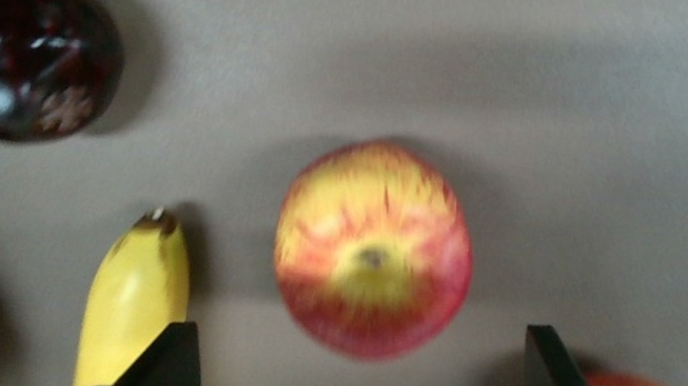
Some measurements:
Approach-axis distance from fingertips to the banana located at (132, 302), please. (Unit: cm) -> 4.0
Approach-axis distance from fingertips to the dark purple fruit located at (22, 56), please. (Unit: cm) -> 2.0
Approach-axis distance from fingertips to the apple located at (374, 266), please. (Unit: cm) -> 1.7
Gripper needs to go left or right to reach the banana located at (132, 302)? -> left
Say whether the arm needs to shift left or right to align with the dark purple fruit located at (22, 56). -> left
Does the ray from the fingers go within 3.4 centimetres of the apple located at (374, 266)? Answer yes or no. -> Yes.
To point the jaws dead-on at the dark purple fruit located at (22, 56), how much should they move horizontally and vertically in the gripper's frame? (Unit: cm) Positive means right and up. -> -11.0, 9.0
